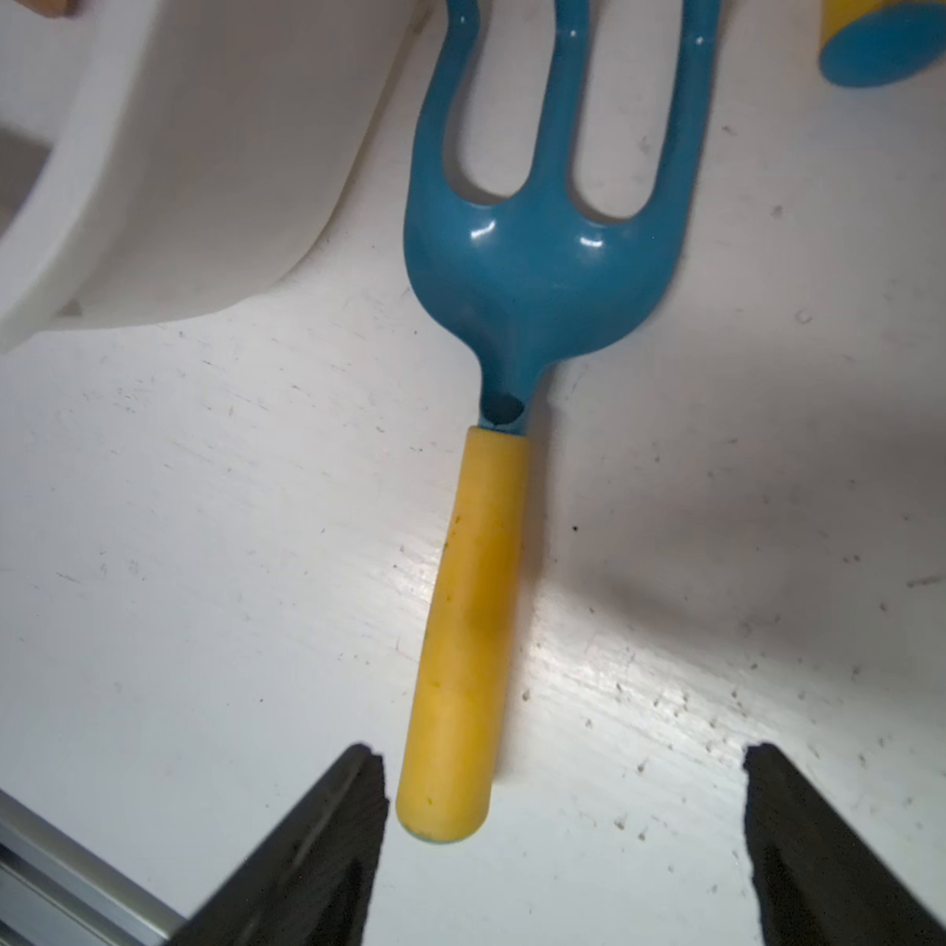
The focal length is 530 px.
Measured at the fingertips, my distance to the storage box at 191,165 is 113 millimetres.
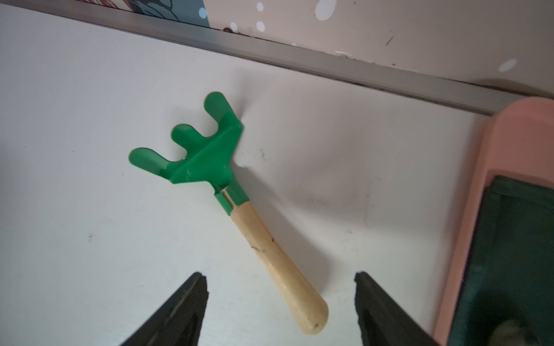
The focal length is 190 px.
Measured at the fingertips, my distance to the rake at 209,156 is 96 millimetres.
